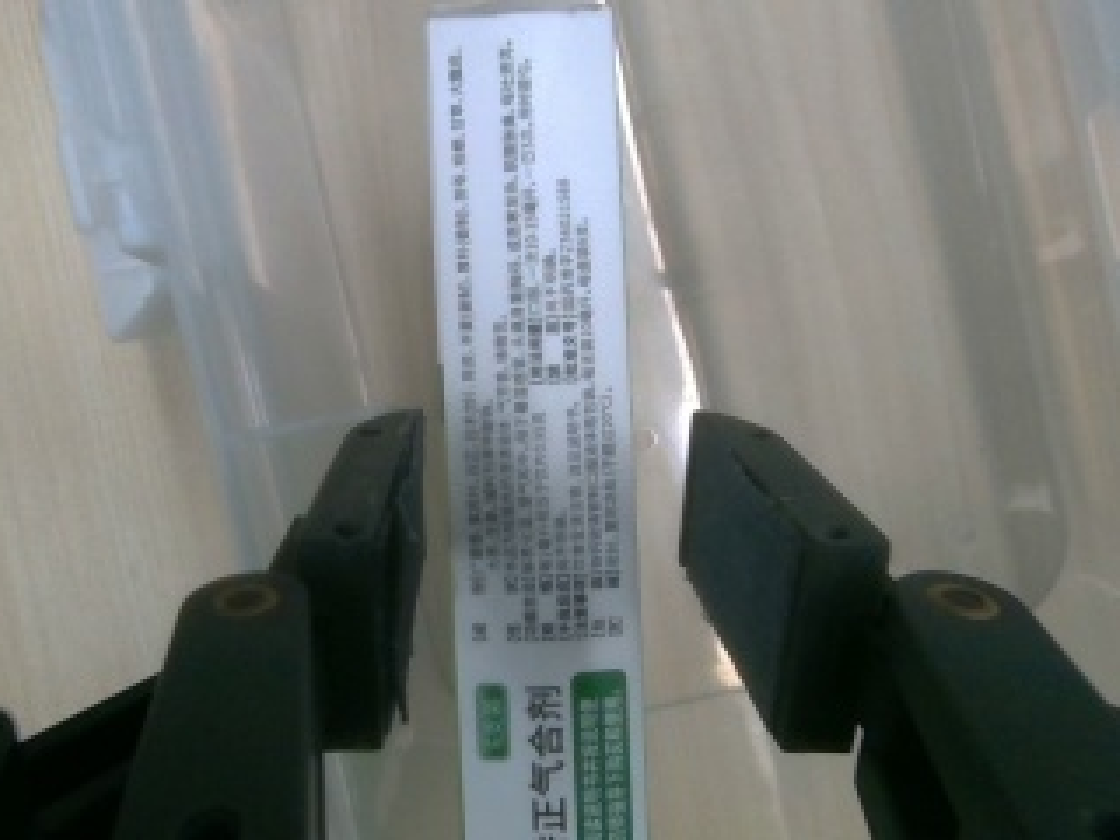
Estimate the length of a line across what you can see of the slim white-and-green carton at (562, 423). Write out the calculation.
Real size ≈ 2.6 cm
Edges: (449, 429), (630, 421)
Size in pixels = √((630 − 449)² + (429 − 421)²) = 181 px
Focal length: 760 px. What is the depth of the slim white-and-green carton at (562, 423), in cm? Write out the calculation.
Distance from the camera = focal length × real size / size in pixels = 760 × 2.6 / 181 = 10.9 cm
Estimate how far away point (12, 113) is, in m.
0.207
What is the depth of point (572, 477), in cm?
11.0
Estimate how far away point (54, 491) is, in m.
0.210
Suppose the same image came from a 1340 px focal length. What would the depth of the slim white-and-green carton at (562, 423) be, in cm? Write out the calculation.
Distance from the camera = focal length × real size / size in pixels = 1340 × 2.6 / 181 = 19.2 cm
